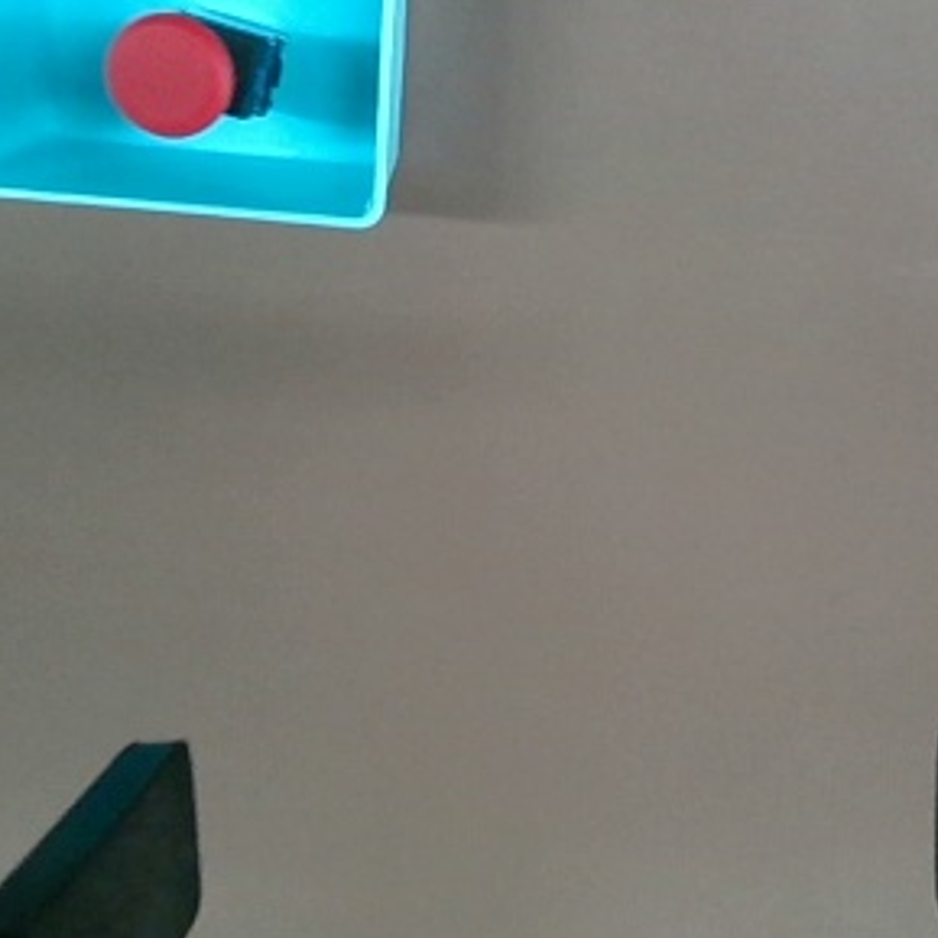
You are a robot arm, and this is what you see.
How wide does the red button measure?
3.8 centimeters
